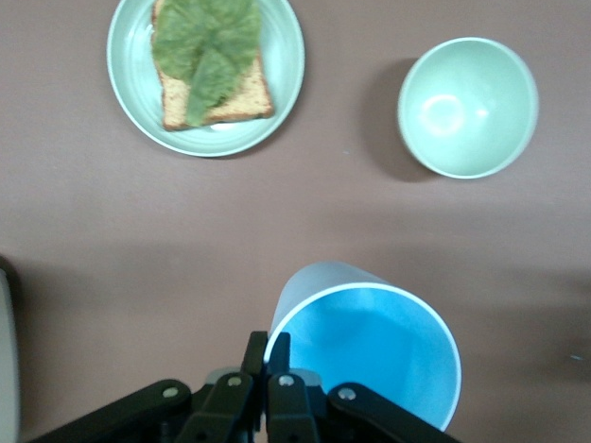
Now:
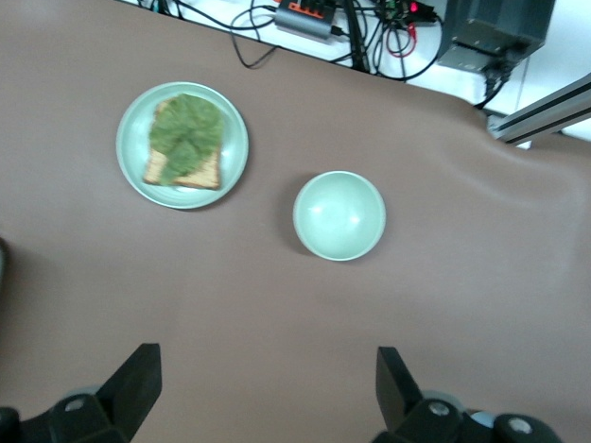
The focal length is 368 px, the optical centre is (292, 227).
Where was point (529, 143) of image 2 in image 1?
out of view
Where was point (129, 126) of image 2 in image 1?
[119, 50]
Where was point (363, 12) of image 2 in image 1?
out of view
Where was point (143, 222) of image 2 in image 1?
[178, 188]
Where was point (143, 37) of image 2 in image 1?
out of view
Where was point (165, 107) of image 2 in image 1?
[164, 5]
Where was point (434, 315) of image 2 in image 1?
out of view
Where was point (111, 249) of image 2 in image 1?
[145, 236]
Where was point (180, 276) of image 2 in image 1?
[248, 250]
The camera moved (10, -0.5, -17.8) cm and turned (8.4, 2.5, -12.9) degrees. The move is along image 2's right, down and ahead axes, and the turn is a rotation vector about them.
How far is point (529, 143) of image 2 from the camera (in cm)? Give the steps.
Match in image 1: out of view, so can't triangulate
Depth by eye ≈ 62.6 cm
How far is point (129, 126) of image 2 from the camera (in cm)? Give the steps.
Match in image 1: (119, 50)
Lens distortion: small
Without the rotation = (119, 50) rotated by (-8.4, -2.5, 12.9) degrees = (147, 76)
Parallax in y = 76 - 126 = -50 px
Pixels from centre = 76 - 227 = -151 px
Depth = (focal length × move down - pixels from centre × move ahead) / parallax = (368 × (-0.5) - (-151) × (-17.8)) / (-50) = (-184 - 2687.8) / (-50) = -2871.8 / (-50) = 57.4 cm
